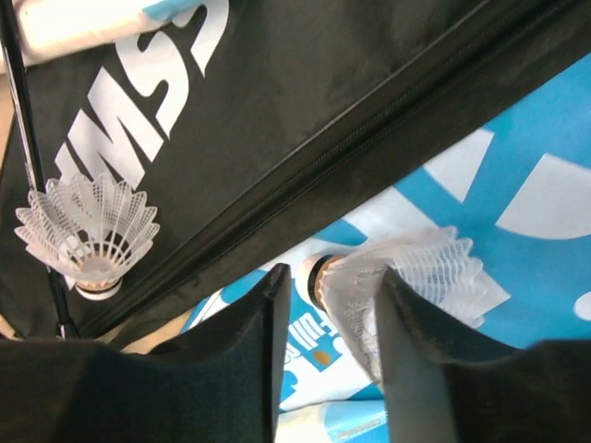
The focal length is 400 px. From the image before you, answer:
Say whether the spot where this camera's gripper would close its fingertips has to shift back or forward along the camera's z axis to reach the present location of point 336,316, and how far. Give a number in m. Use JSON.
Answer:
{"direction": "forward", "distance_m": 0.021}

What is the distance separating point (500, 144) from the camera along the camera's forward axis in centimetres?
14.0

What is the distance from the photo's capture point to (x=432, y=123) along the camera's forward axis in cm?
14.5

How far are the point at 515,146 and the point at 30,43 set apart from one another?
209mm

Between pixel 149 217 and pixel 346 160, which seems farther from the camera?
pixel 149 217

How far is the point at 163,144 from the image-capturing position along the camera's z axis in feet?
0.703

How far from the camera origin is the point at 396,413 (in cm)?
8.9

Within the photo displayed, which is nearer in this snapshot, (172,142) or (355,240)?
(355,240)

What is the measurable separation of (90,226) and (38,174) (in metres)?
0.035

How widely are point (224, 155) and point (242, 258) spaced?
53 millimetres

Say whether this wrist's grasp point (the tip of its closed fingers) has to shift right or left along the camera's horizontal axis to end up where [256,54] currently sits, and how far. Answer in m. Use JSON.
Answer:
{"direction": "left", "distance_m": 0.029}

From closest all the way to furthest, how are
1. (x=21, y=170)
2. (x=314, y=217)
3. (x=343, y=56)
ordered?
(x=343, y=56) < (x=314, y=217) < (x=21, y=170)

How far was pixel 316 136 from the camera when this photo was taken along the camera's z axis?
161 millimetres

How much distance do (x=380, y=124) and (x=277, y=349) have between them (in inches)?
3.52

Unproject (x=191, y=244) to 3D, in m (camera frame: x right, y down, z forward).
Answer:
(-0.056, 0.012, 0.226)

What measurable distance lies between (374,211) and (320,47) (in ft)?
0.229

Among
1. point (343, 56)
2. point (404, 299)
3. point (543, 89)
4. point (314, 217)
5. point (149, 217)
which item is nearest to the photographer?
point (404, 299)

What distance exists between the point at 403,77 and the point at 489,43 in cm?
3.0

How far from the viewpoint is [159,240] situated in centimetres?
24.0

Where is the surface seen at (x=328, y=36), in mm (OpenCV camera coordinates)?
(12, -68, 148)

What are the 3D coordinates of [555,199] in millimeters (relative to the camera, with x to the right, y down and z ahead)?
(96, -8, 139)

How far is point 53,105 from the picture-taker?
234mm

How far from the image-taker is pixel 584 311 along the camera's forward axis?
0.492 ft

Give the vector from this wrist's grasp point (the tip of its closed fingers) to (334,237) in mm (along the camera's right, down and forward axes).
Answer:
(5, -10, 40)

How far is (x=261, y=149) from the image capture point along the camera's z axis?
18.2 centimetres

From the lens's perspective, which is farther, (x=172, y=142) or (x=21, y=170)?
(x=21, y=170)

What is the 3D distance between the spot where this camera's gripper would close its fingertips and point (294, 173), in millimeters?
49
